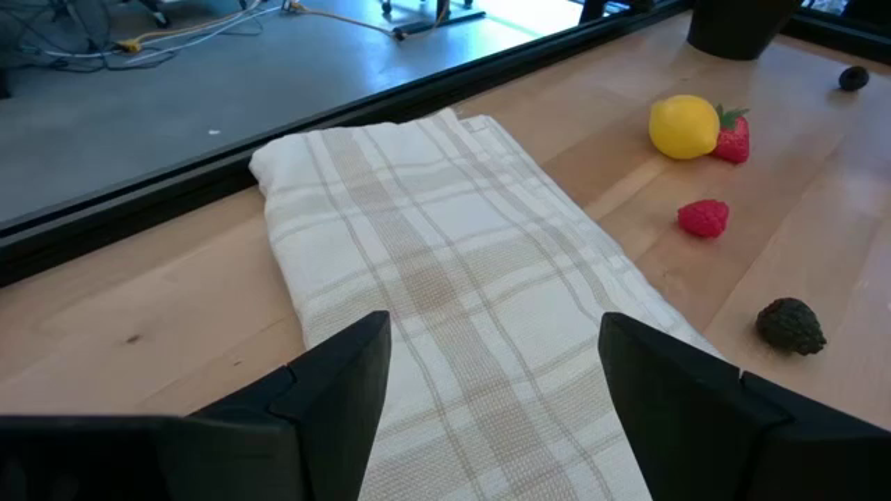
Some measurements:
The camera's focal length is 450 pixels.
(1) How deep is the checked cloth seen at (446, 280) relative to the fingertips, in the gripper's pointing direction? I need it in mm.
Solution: 105 mm
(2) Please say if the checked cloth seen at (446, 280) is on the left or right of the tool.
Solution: left
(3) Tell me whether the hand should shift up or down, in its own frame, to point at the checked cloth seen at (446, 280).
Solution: down
